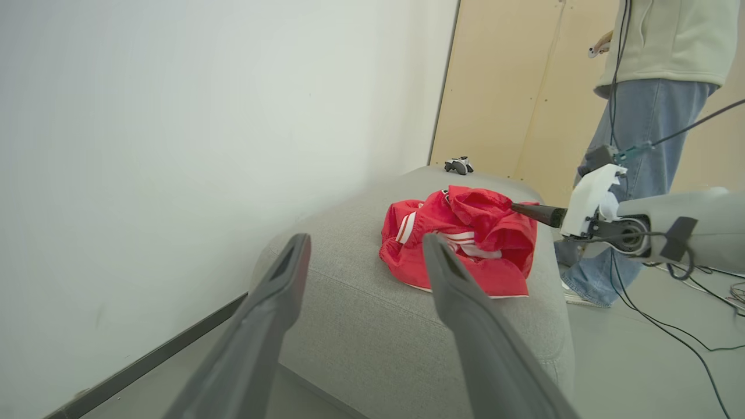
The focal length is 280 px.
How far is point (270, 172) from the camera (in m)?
0.852
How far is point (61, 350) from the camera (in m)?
0.501
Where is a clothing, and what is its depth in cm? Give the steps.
Position in the image: (464, 213)
Opposite edges: (382, 232), (534, 247)
Span in pixels = sqrt((534 - 382)**2 + (247 - 232)**2) = 153 px
Physical span ~ 25.5 cm
Depth = focal length * physical span / span in pixels = 280 * 25.5 / 153 = 46.7 cm
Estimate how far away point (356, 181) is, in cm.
132.7
